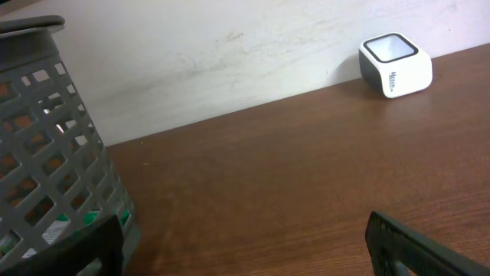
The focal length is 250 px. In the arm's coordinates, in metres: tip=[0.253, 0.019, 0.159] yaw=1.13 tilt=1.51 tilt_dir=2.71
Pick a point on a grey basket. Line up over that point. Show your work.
Grey basket: at (62, 186)
Spot straight below the gripper: below the image
Gap right in the image: about -0.194 m
Gap up in the image: about 0.119 m
Image right, in the arm's axes = (cos(yaw), sin(yaw)) = (cos(1.13), sin(1.13)) = (0.427, 0.904)
Image up, in the arm's axes = (-sin(yaw), cos(yaw)) = (-0.904, 0.427)
Move = gap right * image right + gap up * image up = -0.194 * (0.427, 0.904) + 0.119 * (-0.904, 0.427) = (-0.190, -0.125) m
Goal = tip + move = (0.253, 0.019) + (-0.190, -0.125) = (0.063, -0.106) m
Length of the move = sqrt((-0.190)^2 + (-0.125)^2) = 0.227 m
Lined up before moving (within 0.02 m)? 0.227 >= 0.02, so no
